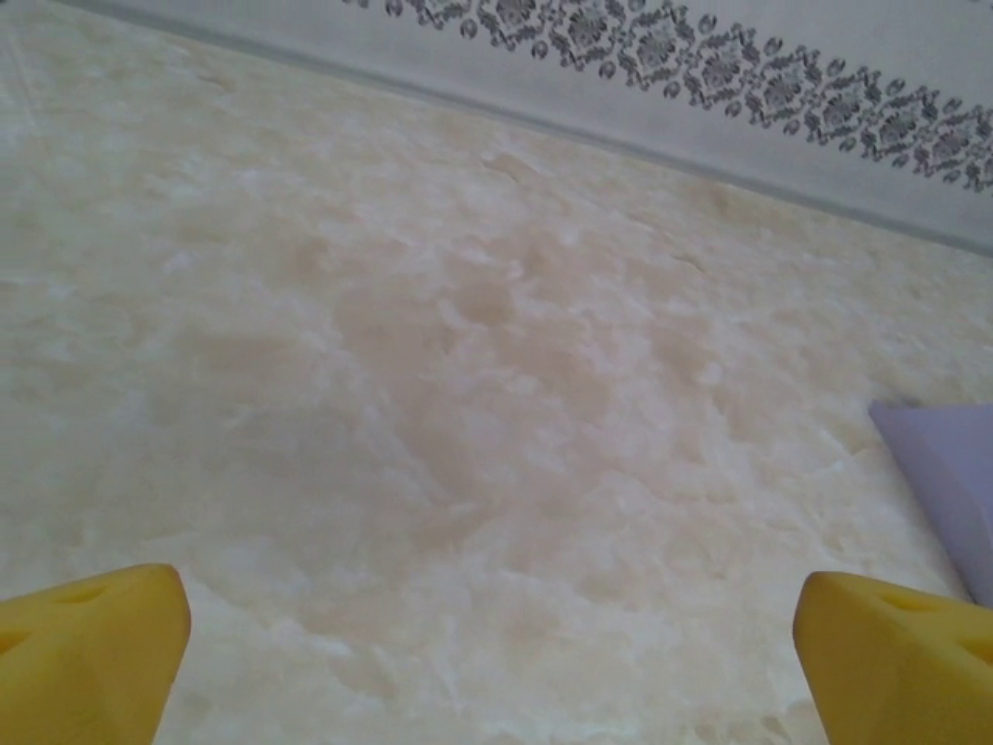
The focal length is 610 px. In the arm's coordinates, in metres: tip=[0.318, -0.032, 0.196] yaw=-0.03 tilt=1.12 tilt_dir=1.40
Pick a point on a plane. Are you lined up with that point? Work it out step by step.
Plane: at (947, 481)
Going straight down, the gripper lands at: (350, 738)
Offset right in the image ≈ 0.342 m
Offset up in the image ≈ 0.147 m
Image right, in the arm's axes = (cos(yaw), sin(yaw)) = (cos(-0.03), sin(-0.03)) = (1.000, -0.030)
Image up, in the arm's axes = (-sin(yaw), cos(yaw)) = (0.030, 1.000)
Move = offset right × image right + offset up × image up = 0.342 × (1.000, -0.030) + 0.147 × (0.030, 1.000) = (0.346, 0.137) m
New position = tip + move = (0.318, -0.032) + (0.346, 0.137) = (0.664, 0.105) m
Distance to move = √(0.346² + 0.137²) = 0.372 m
Lined up (within 0.02 m)? 0.372 ≥ 0.02, so no
